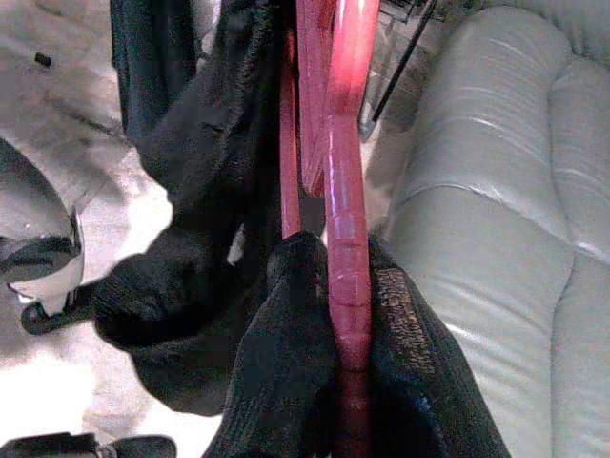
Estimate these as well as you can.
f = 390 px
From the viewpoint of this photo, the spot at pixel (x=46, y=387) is 24.6 in away.
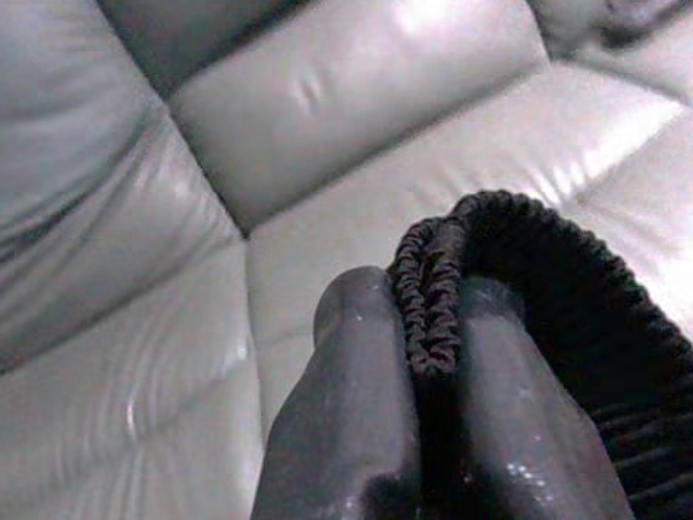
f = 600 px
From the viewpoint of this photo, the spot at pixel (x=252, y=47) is 31.8 in away.
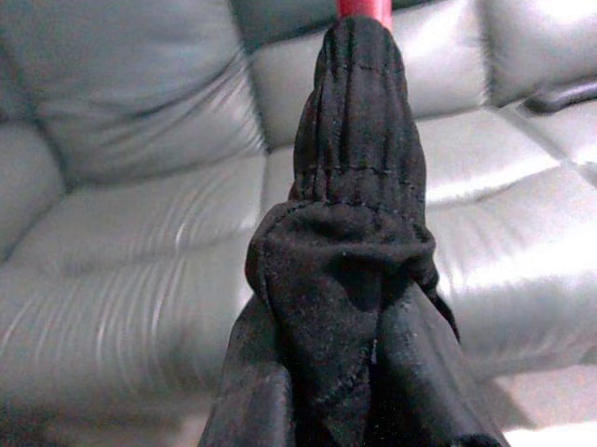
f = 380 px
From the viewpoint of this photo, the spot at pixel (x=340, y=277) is 2.6 in away.
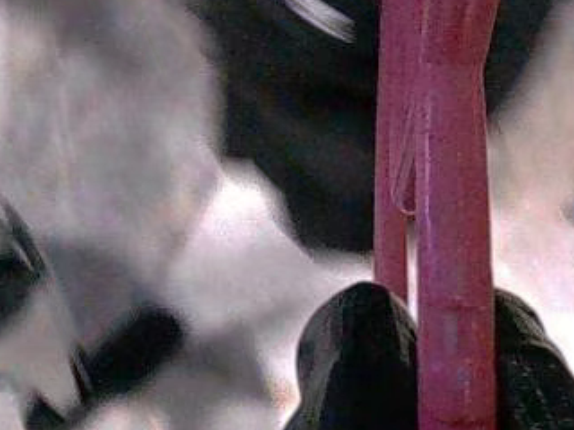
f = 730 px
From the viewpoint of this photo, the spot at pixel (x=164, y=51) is 35.2 in away.
